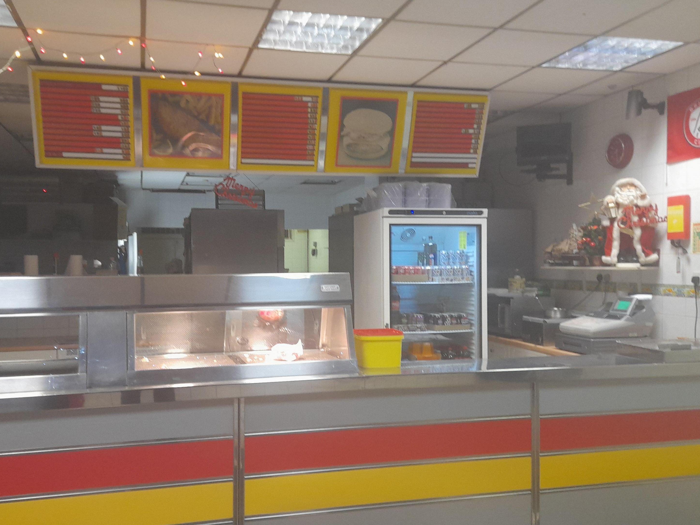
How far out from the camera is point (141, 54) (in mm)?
3790

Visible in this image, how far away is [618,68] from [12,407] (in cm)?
428

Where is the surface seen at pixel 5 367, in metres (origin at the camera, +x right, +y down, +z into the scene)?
(-1.51, 0.46, 2.62)

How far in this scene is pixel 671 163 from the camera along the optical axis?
4.53 metres

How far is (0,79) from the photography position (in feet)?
13.7

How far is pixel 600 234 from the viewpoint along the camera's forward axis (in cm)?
486

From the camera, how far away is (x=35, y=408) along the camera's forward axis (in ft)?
7.79

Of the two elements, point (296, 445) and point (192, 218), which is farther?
point (192, 218)

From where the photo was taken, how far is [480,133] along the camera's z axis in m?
4.95

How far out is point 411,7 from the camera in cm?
322

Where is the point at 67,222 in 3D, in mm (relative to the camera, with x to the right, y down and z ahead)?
(-3088, -442, 6534)

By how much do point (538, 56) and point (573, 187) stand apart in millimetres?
1813

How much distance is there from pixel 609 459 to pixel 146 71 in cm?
367

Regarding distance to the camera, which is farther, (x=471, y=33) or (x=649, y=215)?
(x=649, y=215)

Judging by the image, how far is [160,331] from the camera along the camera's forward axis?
115 inches

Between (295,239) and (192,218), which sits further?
(295,239)

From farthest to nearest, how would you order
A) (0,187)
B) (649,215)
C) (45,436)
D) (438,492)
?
(0,187) > (649,215) > (438,492) > (45,436)

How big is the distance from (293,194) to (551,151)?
4818mm

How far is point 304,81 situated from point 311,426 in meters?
2.69

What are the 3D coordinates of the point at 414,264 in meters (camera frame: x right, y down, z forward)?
(0.53, 0.01, 5.11)

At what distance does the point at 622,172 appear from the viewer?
498cm

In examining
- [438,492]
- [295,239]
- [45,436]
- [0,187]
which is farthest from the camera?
[295,239]

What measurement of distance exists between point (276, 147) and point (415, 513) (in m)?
2.70
